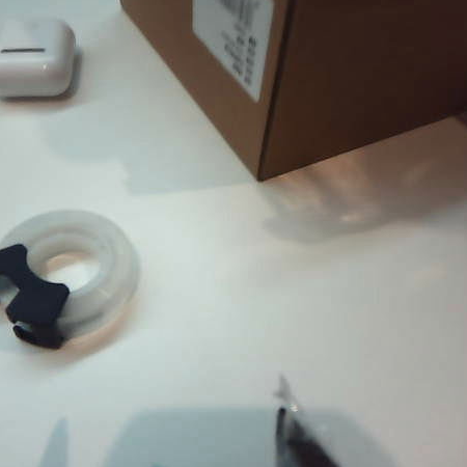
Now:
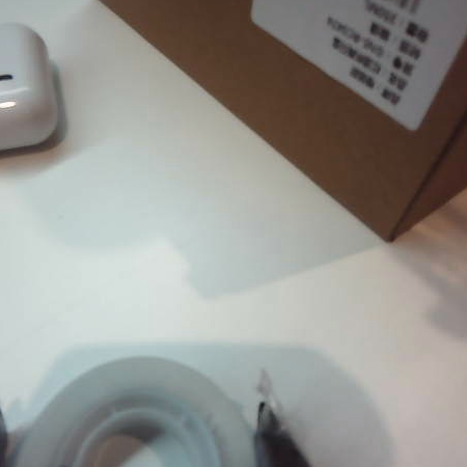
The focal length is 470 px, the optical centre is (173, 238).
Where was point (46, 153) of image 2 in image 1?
[61, 102]
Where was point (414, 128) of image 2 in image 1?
[257, 100]
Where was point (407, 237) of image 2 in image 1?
[273, 180]
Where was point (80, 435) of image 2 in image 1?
[35, 239]
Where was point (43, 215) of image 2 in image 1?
[48, 137]
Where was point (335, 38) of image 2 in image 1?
[225, 45]
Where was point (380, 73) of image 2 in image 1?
[242, 66]
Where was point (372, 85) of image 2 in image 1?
[240, 74]
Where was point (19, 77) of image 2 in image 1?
[49, 51]
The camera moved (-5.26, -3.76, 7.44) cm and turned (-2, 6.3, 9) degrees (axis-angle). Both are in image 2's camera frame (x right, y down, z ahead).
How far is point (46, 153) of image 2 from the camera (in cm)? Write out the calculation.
Same point in image 1: (61, 102)
Lens distortion: small
Corrected for the turn = (61, 102) rotated by (2, -6.3, -9) degrees = (-19, 103)
Parallax in x = -19 - 46 = -65 px
Pixels from centre = -19 - 173 = -192 px
Depth = (focal length × move right - pixels from centre × move ahead) / parallax = (470 × (-5.26) - (-192) × 7.44) / (-65) = (-2472.2 - (-1428.48)) / (-65) = -1043.72 / (-65) = 16.1 cm
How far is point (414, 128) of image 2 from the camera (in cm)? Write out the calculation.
Same point in image 1: (257, 100)
Lens distortion: small
Corrected for the turn = (257, 100) rotated by (2, -6.3, -9) degrees = (182, 76)
Parallax in x = 182 - 414 = -232 px
Pixels from centre = 182 - 173 = 9 px
Depth = (focal length × move right - pixels from centre × move ahead) / parallax = (470 × (-5.26) - 9 × 7.44) / (-232) = (-2472.2 - 66.96) / (-232) = -2539.16 / (-232) = 10.9 cm
